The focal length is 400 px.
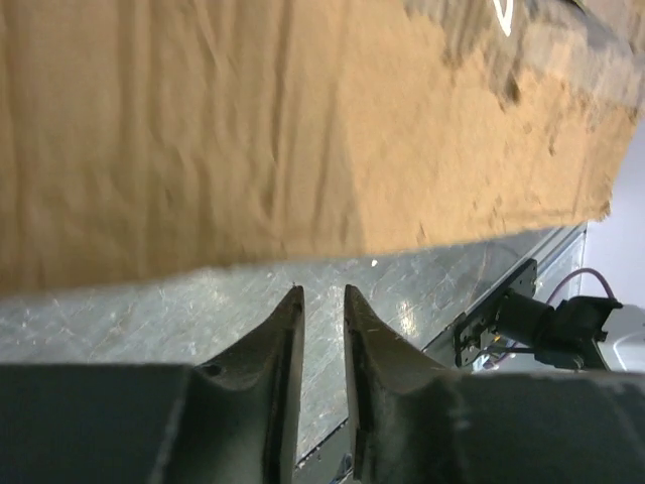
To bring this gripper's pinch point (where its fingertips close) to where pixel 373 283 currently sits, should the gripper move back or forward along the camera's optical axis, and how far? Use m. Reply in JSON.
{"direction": "forward", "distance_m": 0.224}

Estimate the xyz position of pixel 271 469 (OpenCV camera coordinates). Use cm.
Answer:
(-1.1, 4.3, 7.4)

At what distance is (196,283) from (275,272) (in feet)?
0.203

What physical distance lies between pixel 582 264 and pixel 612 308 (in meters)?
0.359

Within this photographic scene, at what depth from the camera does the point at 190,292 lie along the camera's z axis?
25.7cm

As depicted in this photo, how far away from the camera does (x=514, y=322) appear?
521 millimetres

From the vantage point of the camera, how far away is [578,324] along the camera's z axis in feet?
1.502

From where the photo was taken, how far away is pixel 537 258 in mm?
615

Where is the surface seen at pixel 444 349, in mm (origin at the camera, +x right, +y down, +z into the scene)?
(145, 133, 493)

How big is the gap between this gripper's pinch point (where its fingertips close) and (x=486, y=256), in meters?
0.409

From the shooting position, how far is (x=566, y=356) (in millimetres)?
460

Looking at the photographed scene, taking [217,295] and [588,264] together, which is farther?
[588,264]

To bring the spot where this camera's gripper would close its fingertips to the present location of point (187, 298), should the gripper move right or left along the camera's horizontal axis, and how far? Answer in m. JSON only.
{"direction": "left", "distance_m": 0.089}

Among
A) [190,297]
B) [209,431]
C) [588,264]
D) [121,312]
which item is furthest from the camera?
[588,264]

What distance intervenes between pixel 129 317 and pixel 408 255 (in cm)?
26.1

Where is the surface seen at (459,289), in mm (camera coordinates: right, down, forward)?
(158, 57, 480)

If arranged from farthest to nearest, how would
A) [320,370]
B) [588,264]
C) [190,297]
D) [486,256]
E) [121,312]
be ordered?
1. [588,264]
2. [486,256]
3. [320,370]
4. [190,297]
5. [121,312]

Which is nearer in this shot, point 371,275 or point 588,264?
point 371,275

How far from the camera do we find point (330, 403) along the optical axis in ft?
1.244

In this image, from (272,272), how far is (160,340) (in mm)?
89

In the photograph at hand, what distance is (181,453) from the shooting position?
36 mm

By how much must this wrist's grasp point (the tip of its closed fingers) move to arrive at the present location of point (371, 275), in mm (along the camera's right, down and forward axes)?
(42, 11, 219)

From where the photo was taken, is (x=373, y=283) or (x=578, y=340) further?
(x=578, y=340)

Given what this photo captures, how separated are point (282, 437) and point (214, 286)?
200 millimetres

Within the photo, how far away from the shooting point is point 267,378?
6.8 cm

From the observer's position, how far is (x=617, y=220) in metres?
0.677

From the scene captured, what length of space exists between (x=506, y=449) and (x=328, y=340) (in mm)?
332
